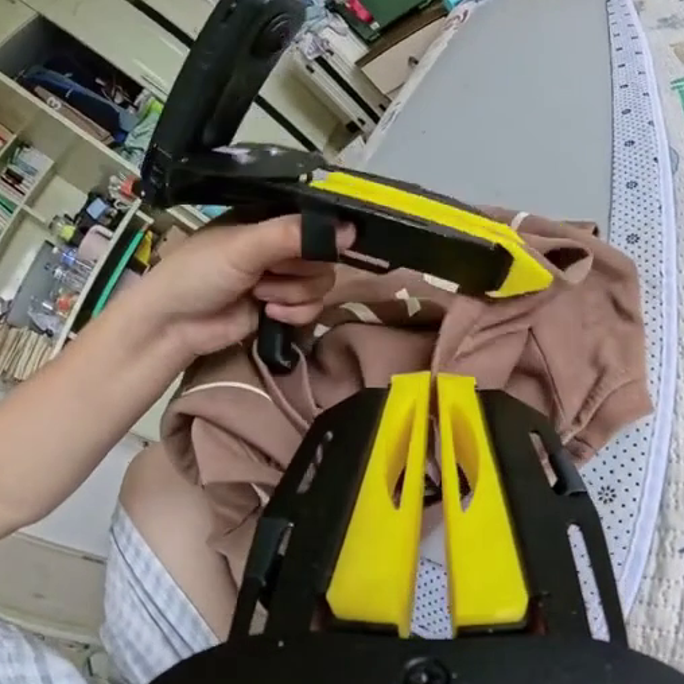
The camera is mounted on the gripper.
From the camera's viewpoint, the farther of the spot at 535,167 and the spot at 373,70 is the spot at 373,70.
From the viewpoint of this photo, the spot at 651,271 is 0.221 metres away.
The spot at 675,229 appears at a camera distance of 0.221 metres.
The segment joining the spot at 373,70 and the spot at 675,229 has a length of 2.095 metres.
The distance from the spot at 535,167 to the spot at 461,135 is 0.211 metres.
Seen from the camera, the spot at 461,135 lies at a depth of 0.536 metres.
